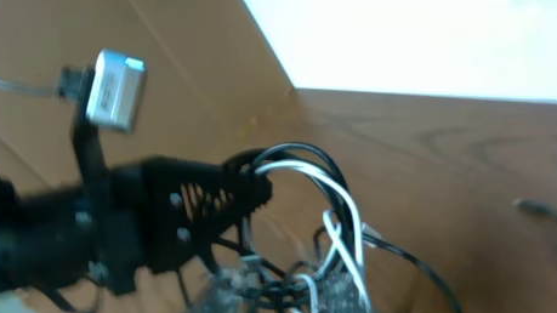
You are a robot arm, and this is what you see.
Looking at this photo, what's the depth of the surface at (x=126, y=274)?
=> Roughly 7.8 inches
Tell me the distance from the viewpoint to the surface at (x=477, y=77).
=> Roughly 22.6 inches
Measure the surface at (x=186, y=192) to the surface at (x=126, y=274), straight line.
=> Roughly 2.3 inches
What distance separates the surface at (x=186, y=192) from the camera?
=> Roughly 9.2 inches
